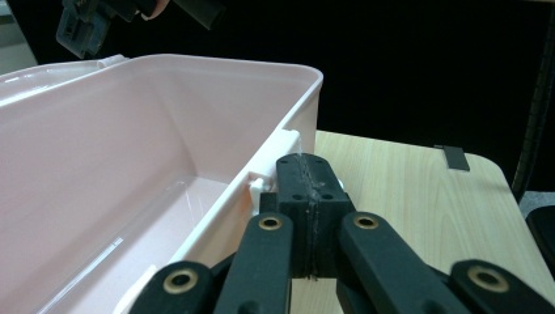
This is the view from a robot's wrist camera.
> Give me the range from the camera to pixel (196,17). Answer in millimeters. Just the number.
233
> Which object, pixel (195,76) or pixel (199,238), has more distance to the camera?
pixel (195,76)
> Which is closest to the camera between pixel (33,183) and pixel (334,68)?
pixel (33,183)
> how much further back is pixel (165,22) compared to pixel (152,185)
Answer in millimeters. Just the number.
734
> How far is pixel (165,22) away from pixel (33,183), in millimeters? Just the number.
1001
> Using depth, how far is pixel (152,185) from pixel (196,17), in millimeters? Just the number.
158
